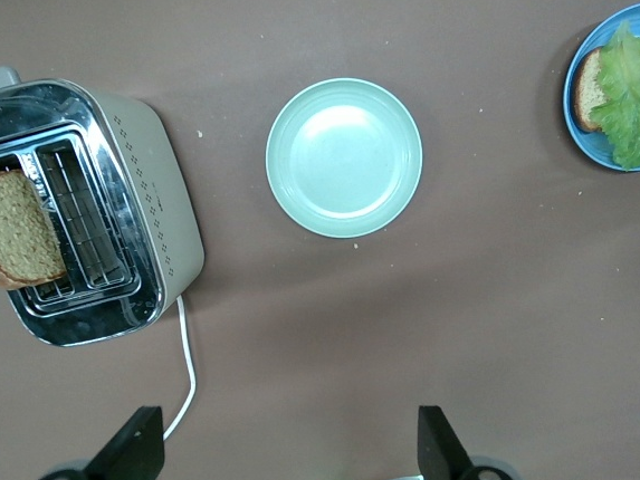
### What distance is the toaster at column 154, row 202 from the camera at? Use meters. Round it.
Roughly 0.45 m from the viewpoint.

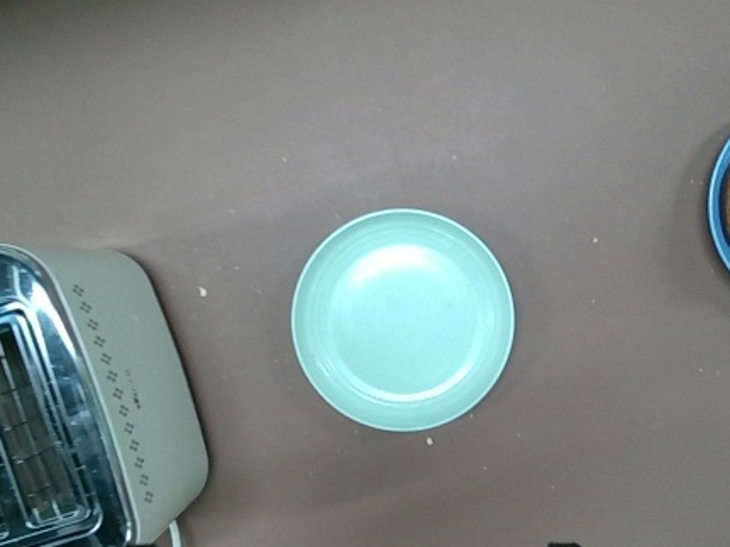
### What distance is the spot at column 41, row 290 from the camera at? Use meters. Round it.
Roughly 0.45 m from the viewpoint.

